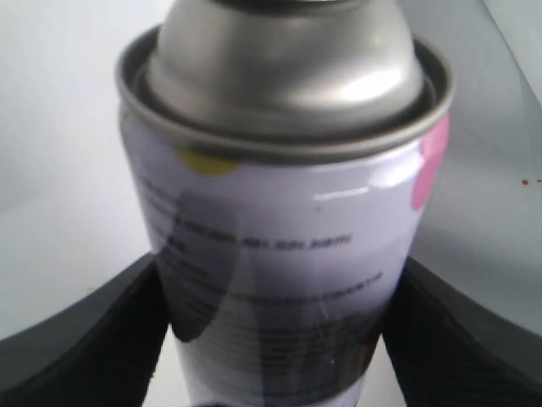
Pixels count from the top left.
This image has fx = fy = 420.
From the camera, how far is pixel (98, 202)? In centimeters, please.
approximately 20.0 cm
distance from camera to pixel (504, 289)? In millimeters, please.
approximately 844 mm
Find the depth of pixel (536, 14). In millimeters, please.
approximately 591 mm
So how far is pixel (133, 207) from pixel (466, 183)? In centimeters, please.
approximately 70.2 cm
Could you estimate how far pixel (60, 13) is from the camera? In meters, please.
approximately 0.184 m
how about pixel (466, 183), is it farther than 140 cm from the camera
no
